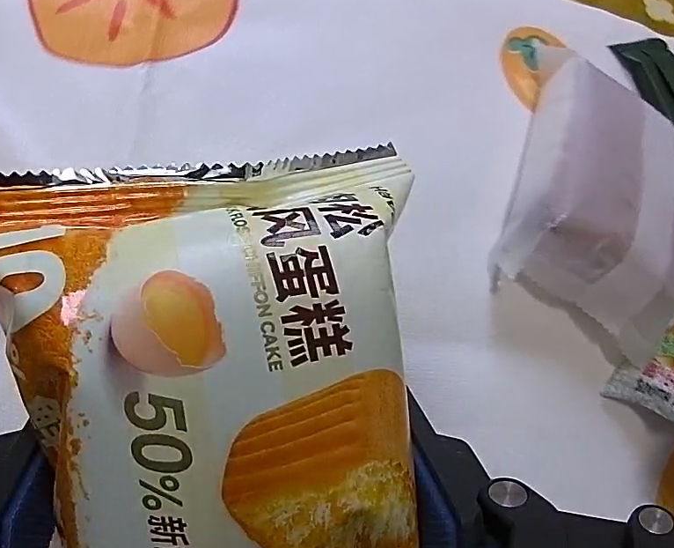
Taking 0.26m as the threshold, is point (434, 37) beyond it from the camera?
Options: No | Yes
No
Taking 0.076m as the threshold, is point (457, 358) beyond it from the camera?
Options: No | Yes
Yes
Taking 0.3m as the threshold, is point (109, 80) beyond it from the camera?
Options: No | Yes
No
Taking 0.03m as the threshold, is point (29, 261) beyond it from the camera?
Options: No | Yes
Yes
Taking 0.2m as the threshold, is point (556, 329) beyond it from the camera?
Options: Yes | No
No
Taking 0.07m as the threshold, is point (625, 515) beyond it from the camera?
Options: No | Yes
Yes
